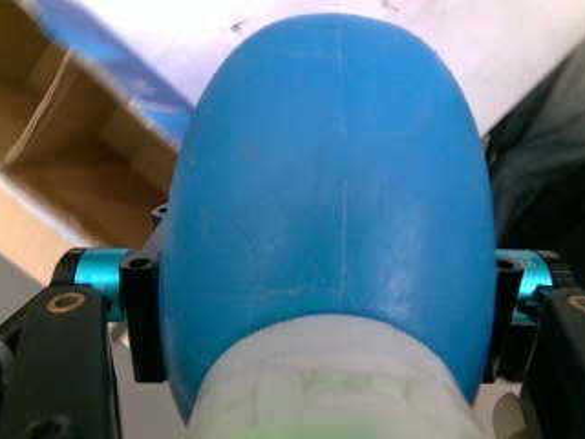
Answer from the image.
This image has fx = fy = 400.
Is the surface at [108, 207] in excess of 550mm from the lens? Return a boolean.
False

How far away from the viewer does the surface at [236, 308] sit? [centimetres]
It's roughly 6.6cm from the lens.

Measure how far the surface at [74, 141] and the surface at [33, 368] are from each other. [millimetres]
Somewhere around 346mm.

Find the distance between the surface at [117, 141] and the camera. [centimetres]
I'd say 40.6cm.

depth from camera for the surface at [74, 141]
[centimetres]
Estimated at 34.7cm.

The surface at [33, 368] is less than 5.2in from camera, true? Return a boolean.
True

